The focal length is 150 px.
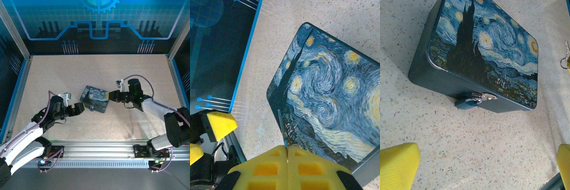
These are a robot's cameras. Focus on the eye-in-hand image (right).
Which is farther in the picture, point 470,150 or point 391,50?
point 470,150

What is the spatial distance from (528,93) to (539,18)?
0.352m

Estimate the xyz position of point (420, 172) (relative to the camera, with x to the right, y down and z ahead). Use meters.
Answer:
(-0.065, 0.093, 0.188)

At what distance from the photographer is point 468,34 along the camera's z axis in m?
0.172

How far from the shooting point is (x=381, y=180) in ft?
0.213

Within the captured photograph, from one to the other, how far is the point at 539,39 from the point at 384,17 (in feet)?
1.262

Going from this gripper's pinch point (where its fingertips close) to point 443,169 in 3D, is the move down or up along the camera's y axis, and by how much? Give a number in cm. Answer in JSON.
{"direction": "down", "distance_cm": 6.4}

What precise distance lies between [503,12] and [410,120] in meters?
0.193

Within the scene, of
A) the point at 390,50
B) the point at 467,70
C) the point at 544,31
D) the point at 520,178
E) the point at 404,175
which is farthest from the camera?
the point at 544,31

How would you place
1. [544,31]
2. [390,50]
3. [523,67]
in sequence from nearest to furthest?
[390,50], [523,67], [544,31]

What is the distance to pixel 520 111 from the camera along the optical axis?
0.321m

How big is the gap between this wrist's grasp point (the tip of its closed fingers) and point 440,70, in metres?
0.087

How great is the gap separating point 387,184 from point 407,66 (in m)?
0.159

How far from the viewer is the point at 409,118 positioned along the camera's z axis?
0.631 ft

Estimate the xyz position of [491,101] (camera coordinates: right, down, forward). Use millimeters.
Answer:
(23, 9, 213)

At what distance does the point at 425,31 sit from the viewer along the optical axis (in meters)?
0.191

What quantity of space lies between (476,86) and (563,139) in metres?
0.369

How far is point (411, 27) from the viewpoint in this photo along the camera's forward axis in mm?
213

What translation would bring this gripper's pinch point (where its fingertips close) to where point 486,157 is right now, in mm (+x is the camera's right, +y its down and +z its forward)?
(11, 67, 155)

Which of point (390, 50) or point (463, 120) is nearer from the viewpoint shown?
point (390, 50)

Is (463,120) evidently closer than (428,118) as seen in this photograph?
No

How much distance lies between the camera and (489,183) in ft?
0.799

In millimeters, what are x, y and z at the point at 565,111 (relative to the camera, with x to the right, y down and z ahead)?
(274, 50, 448)

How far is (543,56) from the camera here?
42.6 centimetres

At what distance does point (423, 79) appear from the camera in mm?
178

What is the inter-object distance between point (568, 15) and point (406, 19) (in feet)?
2.286

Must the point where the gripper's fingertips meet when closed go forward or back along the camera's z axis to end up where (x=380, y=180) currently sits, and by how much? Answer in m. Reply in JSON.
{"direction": "back", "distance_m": 0.028}
